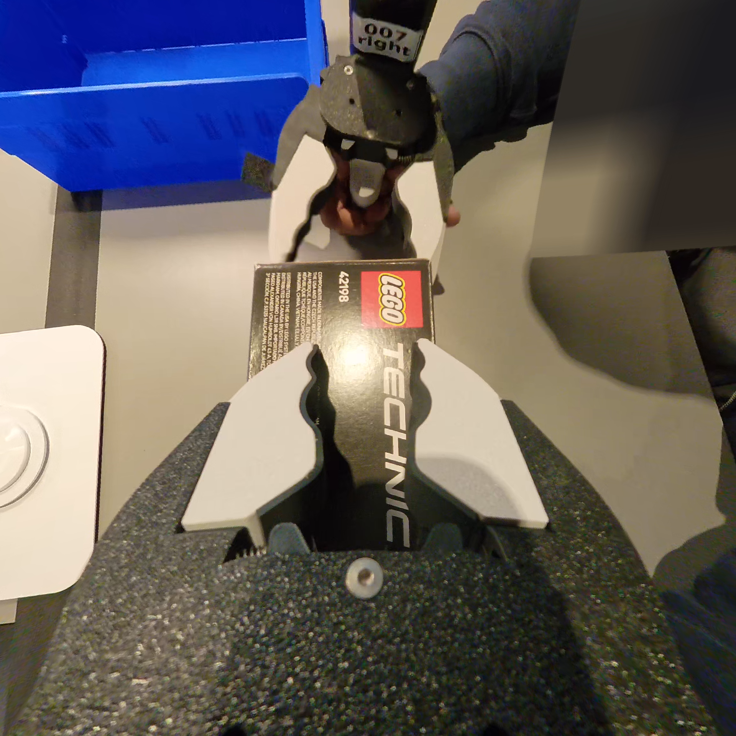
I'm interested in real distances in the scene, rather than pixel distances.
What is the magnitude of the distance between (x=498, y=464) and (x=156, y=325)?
0.332 meters

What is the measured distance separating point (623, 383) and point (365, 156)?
0.295 m

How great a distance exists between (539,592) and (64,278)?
438mm

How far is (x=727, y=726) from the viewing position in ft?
0.463

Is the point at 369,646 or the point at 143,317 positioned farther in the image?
the point at 143,317

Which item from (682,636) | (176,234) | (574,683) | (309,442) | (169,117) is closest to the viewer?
(574,683)

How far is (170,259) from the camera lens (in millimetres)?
313

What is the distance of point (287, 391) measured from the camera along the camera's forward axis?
9.7 cm

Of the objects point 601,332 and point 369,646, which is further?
point 601,332

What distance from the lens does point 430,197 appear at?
0.203 metres

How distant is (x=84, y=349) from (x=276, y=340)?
10.33 inches

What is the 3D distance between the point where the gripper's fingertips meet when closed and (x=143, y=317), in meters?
0.271

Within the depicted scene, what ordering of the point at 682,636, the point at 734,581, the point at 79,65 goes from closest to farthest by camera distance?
1. the point at 682,636
2. the point at 734,581
3. the point at 79,65

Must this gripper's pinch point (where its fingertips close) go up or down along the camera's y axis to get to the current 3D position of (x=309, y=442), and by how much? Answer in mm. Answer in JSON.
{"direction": "down", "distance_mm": 29}

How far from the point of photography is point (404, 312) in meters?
0.151

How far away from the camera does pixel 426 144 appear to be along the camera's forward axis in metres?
0.204

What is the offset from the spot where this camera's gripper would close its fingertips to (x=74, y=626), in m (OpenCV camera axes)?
(-0.044, 0.049, -0.097)

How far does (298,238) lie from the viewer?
0.661 ft

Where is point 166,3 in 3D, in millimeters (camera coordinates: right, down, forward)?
(-216, -391, 331)

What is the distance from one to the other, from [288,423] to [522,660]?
65 mm

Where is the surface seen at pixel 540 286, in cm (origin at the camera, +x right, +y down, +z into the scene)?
(17.0, -8.0, 30.5)

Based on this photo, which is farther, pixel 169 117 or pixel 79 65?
pixel 79 65

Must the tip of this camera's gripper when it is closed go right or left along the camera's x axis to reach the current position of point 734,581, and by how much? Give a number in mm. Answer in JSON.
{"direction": "right", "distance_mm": 243}

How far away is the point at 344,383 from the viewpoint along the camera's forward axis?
0.145 meters

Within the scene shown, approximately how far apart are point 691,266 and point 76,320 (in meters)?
0.604

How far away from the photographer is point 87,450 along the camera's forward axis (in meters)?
0.271

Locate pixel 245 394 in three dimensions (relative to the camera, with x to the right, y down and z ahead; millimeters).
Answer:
(-38, 8, 96)
